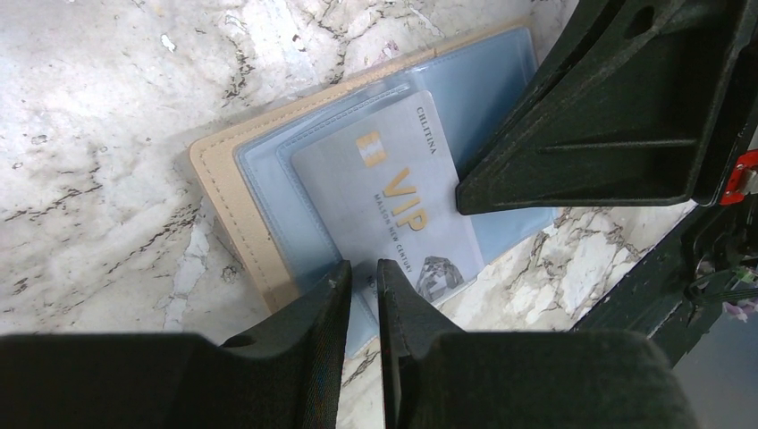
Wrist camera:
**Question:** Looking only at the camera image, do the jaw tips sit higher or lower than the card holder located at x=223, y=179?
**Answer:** lower

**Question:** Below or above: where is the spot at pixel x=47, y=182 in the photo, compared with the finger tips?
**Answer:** above

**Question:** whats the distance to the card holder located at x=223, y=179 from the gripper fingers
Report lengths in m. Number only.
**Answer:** 0.060

